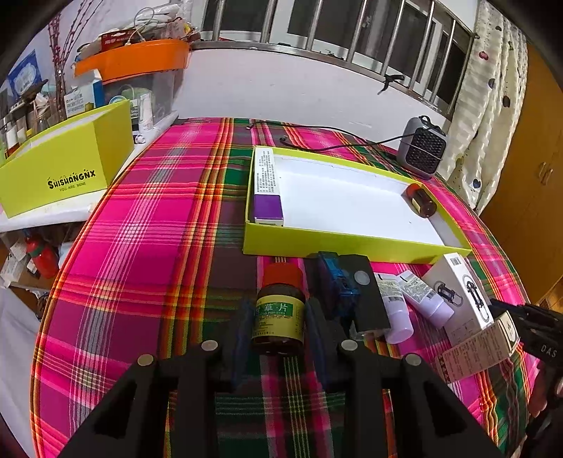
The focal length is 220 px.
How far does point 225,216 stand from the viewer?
206 mm

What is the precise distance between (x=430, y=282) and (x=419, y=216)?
5.48 inches

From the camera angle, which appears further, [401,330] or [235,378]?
[401,330]

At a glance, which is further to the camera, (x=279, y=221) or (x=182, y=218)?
(x=182, y=218)

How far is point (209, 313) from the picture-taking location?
5.48 inches

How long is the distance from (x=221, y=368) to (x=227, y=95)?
0.69m

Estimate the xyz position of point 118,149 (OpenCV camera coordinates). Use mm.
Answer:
(-238, -146, 231)

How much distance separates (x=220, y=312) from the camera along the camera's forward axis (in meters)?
0.14

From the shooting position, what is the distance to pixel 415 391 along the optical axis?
48 millimetres

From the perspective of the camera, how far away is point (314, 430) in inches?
3.74

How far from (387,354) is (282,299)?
102mm

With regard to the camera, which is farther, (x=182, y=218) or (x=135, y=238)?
(x=182, y=218)

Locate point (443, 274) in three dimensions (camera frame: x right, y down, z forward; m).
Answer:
(0.156, 0.026, 0.160)

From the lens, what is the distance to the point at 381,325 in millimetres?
127

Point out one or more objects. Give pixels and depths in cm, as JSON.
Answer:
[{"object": "plaid table", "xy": [148, 247], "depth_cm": 16.5}, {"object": "brown medicine bottle", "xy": [279, 314], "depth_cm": 10.2}, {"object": "purple-ended box", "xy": [267, 187], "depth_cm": 18.2}]

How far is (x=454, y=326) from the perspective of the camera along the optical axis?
0.461 feet

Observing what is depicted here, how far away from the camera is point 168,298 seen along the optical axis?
0.14 m
